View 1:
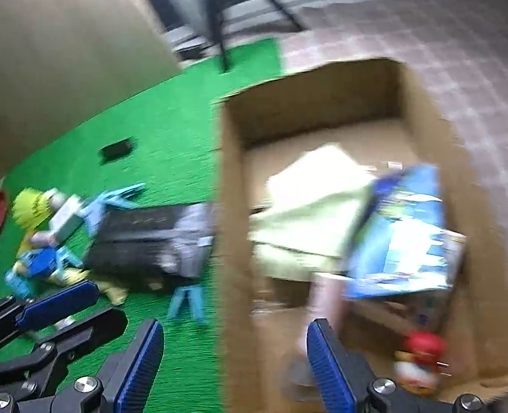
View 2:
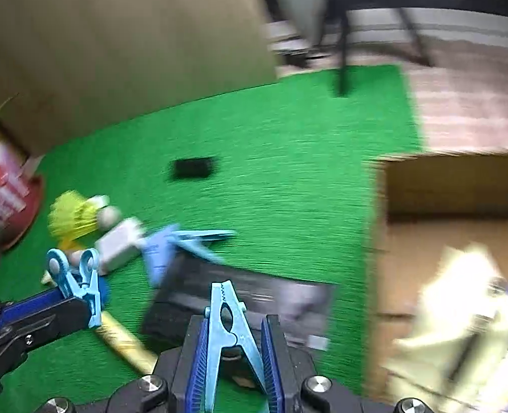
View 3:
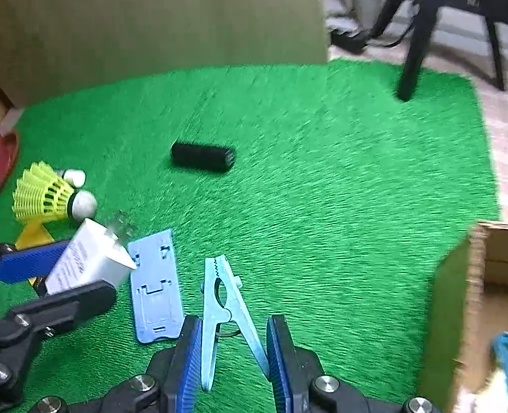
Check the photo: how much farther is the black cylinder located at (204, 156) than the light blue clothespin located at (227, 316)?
130 millimetres

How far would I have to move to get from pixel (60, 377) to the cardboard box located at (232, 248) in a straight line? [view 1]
134 millimetres

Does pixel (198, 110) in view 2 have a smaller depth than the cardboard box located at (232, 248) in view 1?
nope

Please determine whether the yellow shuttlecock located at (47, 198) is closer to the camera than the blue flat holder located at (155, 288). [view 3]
nope

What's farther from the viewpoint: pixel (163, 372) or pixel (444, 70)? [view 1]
pixel (444, 70)

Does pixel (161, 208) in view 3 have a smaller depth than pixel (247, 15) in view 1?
yep

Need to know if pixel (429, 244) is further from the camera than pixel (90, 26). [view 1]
nope

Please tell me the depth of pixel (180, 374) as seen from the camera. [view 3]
74 millimetres

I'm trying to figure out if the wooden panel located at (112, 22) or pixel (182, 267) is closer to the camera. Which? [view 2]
pixel (182, 267)

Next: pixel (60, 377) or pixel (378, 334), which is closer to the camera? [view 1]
pixel (60, 377)

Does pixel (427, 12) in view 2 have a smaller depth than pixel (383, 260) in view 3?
nope

